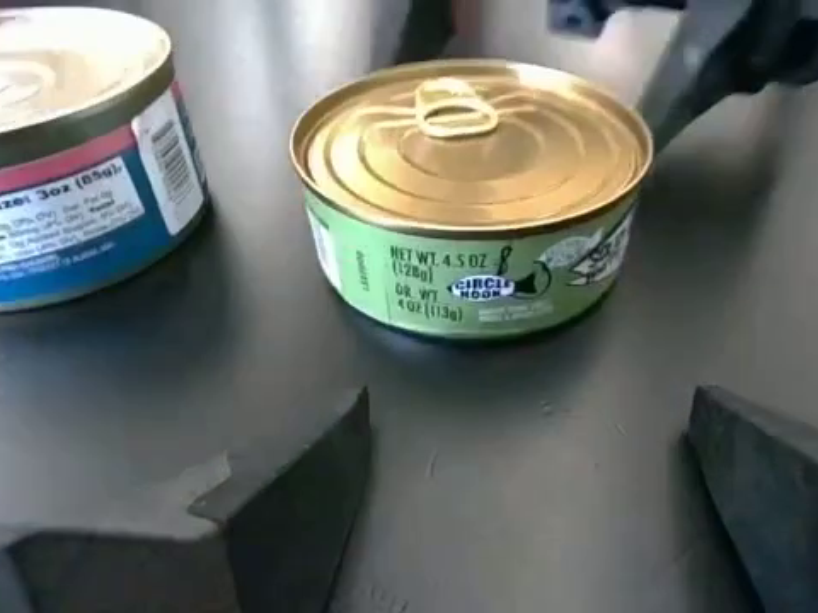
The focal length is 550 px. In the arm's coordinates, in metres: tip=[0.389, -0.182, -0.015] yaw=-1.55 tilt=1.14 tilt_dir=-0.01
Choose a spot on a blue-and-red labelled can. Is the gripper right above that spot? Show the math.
Blue-and-red labelled can: pixel (36, 154)
Going straight down, the gripper lands at: (531, 420)
Error right in the image ~ -0.108 m
Error up in the image ~ 0.042 m
Image right, in the arm's axes = (cos(yaw), sin(yaw)) = (cos(-1.55), sin(-1.55)) = (0.021, -1.000)
Image up, in the arm's axes = (-sin(yaw), cos(yaw)) = (1.000, 0.021)
Move = error right * image right + error up * image up = -0.108 * (0.021, -1.000) + 0.042 * (1.000, 0.021) = (0.040, 0.109) m
Goal = tip + move = (0.389, -0.182) + (0.040, 0.109) = (0.429, -0.073) m
Distance to move = sqrt(0.040**2 + 0.109**2) = 0.116 m
Lined up (within 0.02 m)? 0.116 >= 0.02, so no
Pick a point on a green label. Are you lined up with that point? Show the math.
Green label: pixel (471, 285)
Going straight down, the gripper lands at: (531, 420)
Error right in the image ~ -0.014 m
Error up in the image ~ 0.021 m
Image right, in the arm's axes = (cos(yaw), sin(yaw)) = (cos(-1.55), sin(-1.55)) = (0.021, -1.000)
Image up, in the arm's axes = (-sin(yaw), cos(yaw)) = (1.000, 0.021)
Move = error right * image right + error up * image up = -0.014 * (0.021, -1.000) + 0.021 * (1.000, 0.021) = (0.021, 0.014) m
Goal = tip + move = (0.389, -0.182) + (0.021, 0.014) = (0.410, -0.168) m
Distance to move = sqrt(0.021**2 + 0.014**2) = 0.025 m
Lined up (within 0.02 m)? 0.025 >= 0.02, so no
